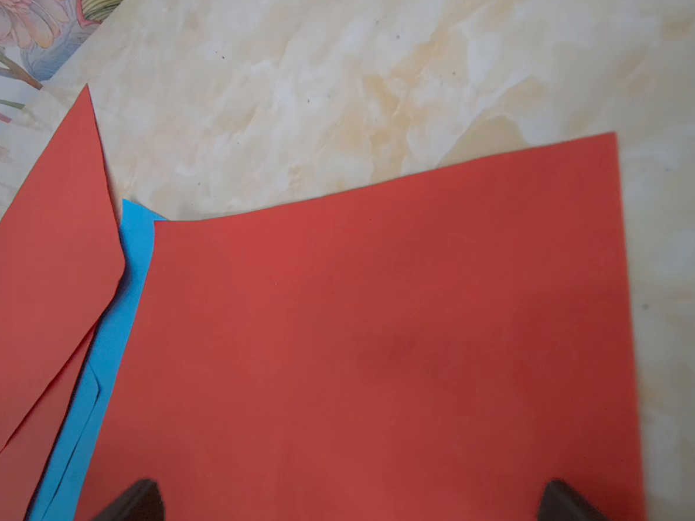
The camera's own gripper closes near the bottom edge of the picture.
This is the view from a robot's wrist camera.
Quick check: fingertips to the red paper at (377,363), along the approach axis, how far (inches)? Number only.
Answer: 1.5
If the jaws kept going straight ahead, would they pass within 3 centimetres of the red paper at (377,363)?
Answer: yep
